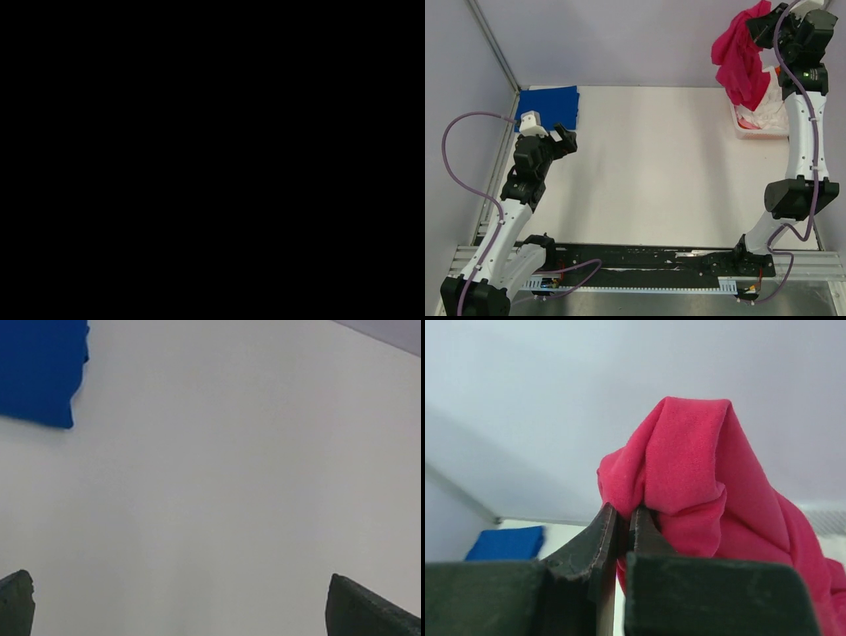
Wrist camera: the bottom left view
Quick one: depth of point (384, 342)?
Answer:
Approx. 0.647 m
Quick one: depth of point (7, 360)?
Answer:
Approx. 0.376 m
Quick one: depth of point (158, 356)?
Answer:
Approx. 0.483 m
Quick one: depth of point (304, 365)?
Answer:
Approx. 0.565 m
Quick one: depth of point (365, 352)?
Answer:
Approx. 0.622 m
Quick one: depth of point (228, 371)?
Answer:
Approx. 0.512 m
